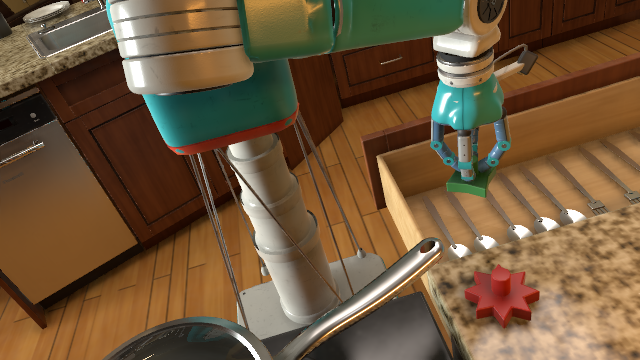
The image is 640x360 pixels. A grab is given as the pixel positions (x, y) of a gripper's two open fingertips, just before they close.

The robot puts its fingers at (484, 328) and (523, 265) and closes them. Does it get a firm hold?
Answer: Yes

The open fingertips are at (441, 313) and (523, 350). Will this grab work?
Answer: No

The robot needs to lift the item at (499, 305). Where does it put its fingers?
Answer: [[463, 279], [543, 310]]

